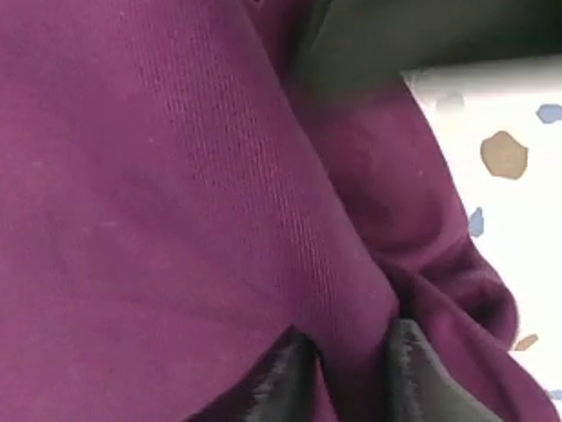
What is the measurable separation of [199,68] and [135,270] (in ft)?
0.201

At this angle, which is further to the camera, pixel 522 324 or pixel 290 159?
pixel 522 324

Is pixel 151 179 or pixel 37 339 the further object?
pixel 37 339

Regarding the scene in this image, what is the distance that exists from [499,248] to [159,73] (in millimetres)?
138

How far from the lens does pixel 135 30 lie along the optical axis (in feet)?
0.480

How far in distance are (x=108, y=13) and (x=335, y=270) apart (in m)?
0.068

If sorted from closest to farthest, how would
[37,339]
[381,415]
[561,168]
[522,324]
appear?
[381,415] → [37,339] → [561,168] → [522,324]

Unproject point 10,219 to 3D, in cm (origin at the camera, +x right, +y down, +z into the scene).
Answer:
(-6.7, 0.2, 19.1)

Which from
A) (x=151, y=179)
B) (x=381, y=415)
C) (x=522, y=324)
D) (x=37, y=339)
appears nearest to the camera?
(x=381, y=415)

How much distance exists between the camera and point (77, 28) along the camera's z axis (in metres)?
0.154

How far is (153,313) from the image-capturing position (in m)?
0.188

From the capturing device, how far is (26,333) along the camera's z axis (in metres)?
0.203

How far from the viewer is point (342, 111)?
175 mm

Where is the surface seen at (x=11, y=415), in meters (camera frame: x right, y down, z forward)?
(-0.075, 0.058, 0.214)

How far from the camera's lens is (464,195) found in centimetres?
22.7

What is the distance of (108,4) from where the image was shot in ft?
0.482

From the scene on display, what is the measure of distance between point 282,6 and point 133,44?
47 mm

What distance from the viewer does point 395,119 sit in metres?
0.180

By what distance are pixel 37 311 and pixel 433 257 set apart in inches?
4.19

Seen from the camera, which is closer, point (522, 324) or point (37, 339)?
point (37, 339)

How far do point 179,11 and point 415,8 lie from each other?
1.82 inches

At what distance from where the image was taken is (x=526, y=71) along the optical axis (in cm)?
13.0

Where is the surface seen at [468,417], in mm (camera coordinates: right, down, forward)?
(24, 27, 90)
